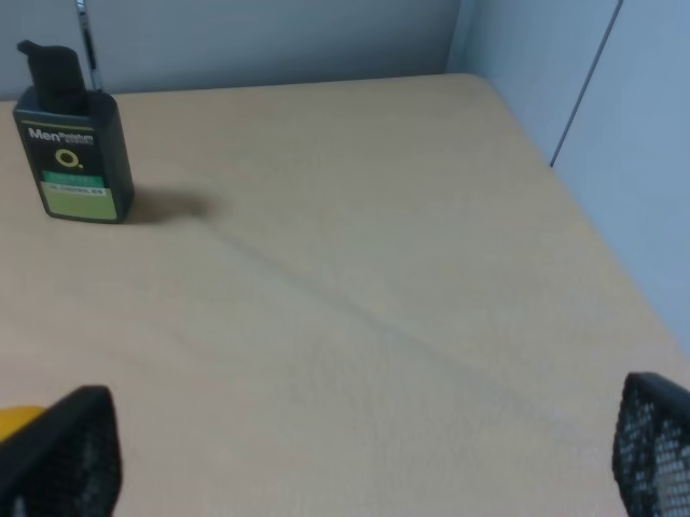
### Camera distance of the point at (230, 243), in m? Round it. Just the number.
0.51

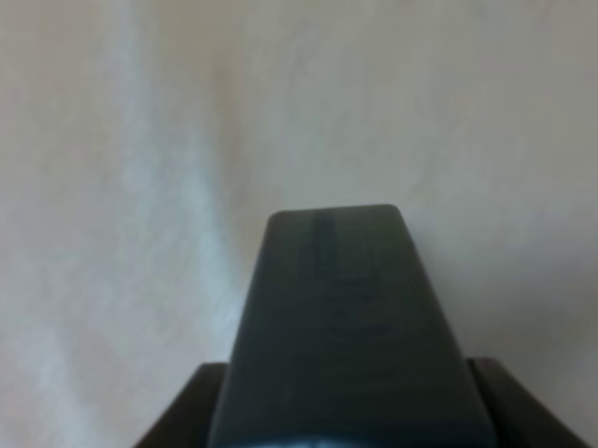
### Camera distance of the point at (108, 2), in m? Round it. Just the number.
0.20

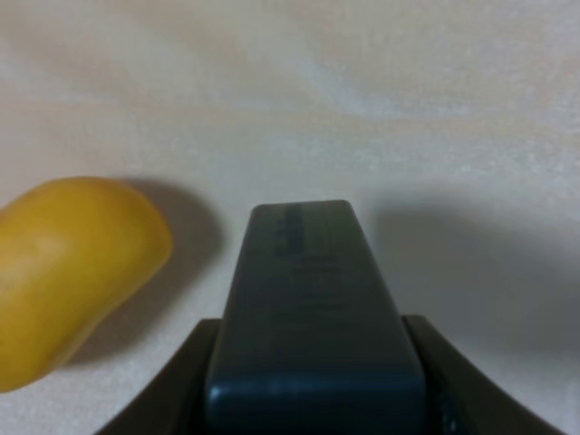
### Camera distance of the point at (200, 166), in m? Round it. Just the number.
0.24

